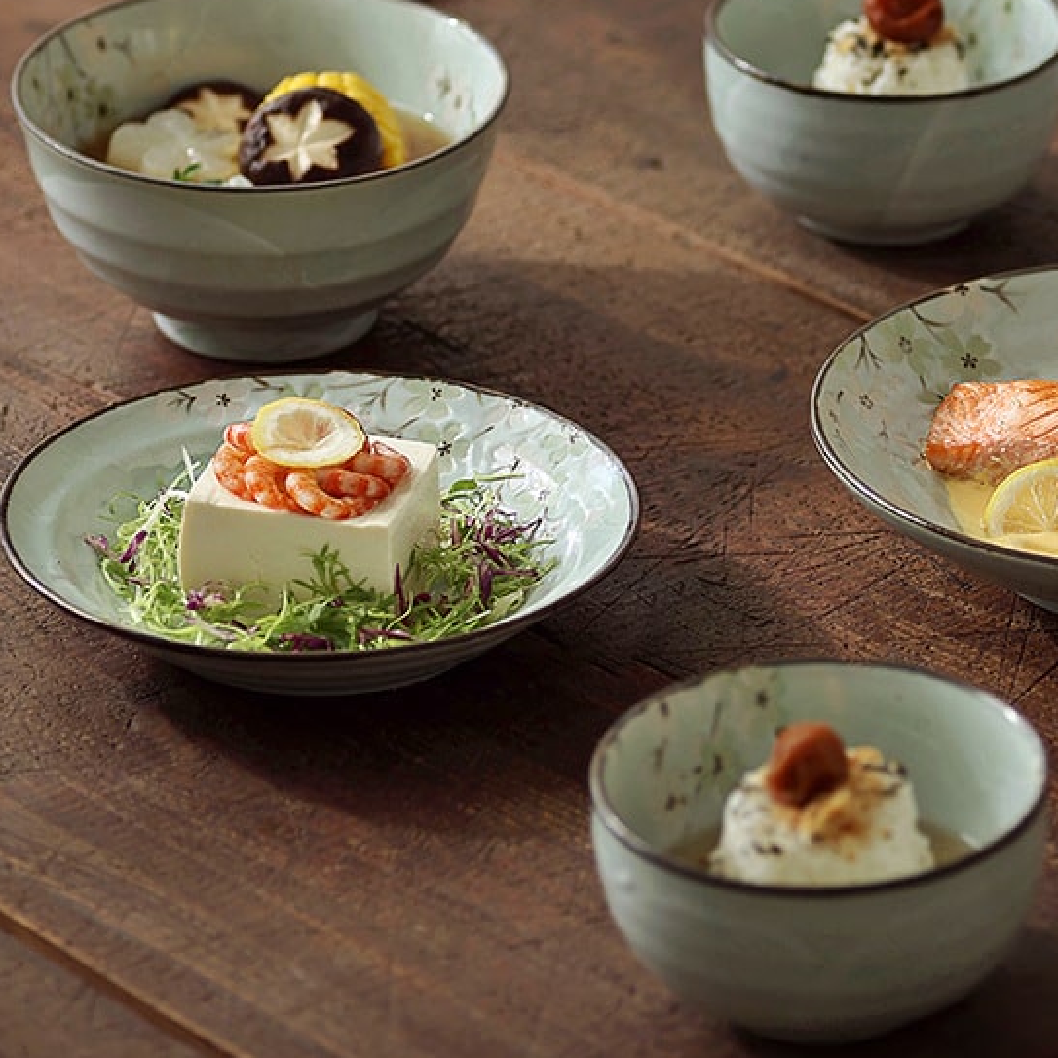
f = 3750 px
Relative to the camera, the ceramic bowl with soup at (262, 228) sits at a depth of 115 centimetres.
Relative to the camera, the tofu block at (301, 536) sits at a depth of 102 centimetres.
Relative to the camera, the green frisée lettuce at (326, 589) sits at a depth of 103 centimetres.
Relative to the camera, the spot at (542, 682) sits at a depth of 104 centimetres.
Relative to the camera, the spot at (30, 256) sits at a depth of 128 centimetres.
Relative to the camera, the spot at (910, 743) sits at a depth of 94 centimetres.
